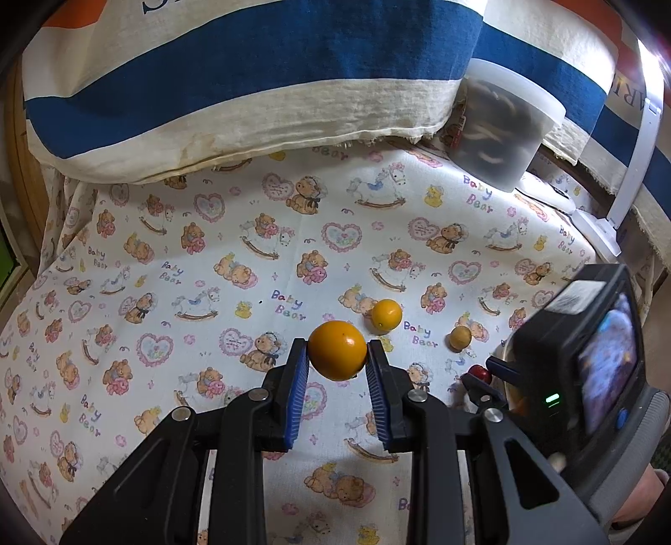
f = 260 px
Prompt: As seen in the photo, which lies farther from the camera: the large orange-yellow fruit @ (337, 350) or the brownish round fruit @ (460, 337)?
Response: The brownish round fruit, it's more distant.

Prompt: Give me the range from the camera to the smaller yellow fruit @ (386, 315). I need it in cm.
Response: About 22.5 cm from the camera.

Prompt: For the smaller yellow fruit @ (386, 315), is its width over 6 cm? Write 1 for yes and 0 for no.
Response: 0

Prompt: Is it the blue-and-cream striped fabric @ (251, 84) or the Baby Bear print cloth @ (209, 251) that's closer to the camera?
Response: It's the blue-and-cream striped fabric.

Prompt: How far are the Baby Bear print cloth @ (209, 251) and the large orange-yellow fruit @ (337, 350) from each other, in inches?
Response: Somewhere around 7.9 in.

